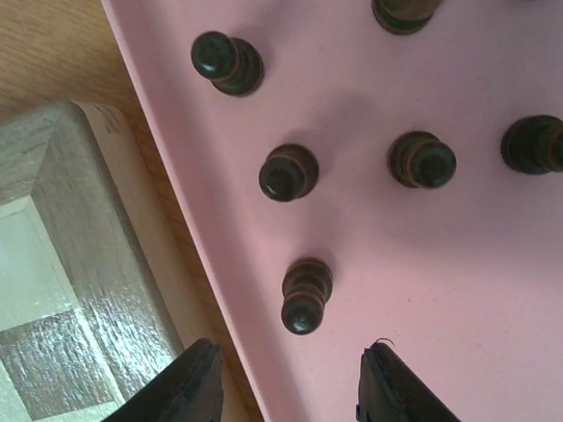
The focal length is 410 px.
- Please give distance of the point at (305, 150) from the point at (491, 291). In inches, please. A rough figure will do.
- 3 inches
- Estimate how far from the lens the point at (490, 12) is. In inches, please. A rough figure will do.
- 4 inches
- Say the depth of the point at (305, 150). In inches, please. A rough figure will do.
- 5 inches
- Compute the norm of the vector from the point at (439, 67) to the point at (311, 401). In inches, please. A rough figure will do.
- 4 inches
- the camera and the point at (491, 291) less than 2.8 inches apart?
- Nope
- For my depth test, please say which of the point at (439, 67) and the point at (311, 401) is the farther object.
- The point at (311, 401)
- does the point at (421, 236) exceed 2.5 inches in distance from the camera
- Yep
